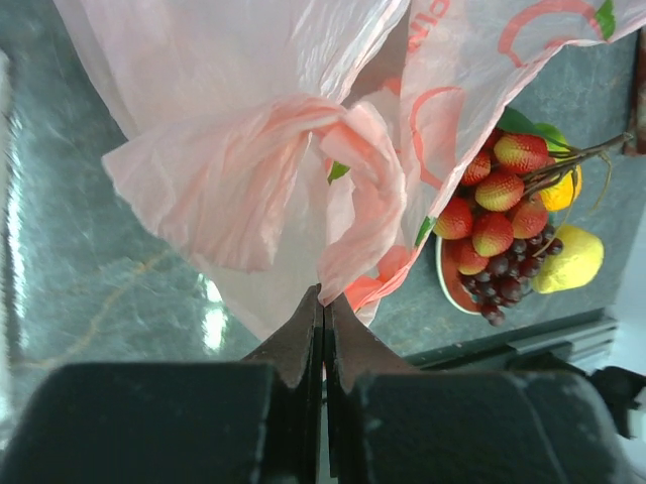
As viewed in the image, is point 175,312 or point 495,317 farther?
point 495,317

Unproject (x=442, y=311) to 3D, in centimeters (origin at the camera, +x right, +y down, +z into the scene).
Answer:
(13.6, 8.1, 47.1)

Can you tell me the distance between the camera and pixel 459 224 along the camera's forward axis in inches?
13.81

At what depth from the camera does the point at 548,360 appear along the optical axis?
24.96 inches

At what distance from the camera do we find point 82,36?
8.51 inches

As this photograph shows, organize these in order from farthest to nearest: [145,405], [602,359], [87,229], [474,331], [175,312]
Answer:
[602,359] > [474,331] > [175,312] > [87,229] > [145,405]

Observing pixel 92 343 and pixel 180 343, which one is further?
pixel 180 343

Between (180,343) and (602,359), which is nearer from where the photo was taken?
(180,343)

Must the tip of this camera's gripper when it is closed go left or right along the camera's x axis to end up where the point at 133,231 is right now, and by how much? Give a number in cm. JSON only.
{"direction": "left", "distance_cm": 12.7}

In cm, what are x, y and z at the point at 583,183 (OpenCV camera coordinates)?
(37.9, -9.0, 58.2)

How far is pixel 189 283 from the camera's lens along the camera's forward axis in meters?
0.290

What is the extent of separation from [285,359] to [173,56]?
22.5 centimetres

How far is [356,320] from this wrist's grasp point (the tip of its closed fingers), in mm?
41

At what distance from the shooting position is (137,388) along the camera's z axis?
1.27 inches

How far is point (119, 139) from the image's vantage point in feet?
0.790

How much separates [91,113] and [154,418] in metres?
0.251

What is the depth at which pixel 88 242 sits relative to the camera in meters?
0.246

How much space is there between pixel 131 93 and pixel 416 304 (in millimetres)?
337

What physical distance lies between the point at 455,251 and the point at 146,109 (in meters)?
0.289

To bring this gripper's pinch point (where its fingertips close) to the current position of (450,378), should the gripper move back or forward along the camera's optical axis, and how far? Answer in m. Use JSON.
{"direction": "back", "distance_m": 0.116}

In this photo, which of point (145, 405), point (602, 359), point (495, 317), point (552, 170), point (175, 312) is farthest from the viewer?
point (602, 359)

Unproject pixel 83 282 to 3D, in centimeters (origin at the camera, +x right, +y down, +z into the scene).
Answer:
(-15.7, 2.5, 25.1)

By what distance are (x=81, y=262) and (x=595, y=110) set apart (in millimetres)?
637

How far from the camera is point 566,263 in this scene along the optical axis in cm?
43.8

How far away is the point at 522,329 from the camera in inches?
23.83

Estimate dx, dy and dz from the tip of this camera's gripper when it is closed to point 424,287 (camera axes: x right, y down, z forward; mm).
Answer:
(108, 31, 290)

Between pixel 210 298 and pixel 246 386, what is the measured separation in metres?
0.284
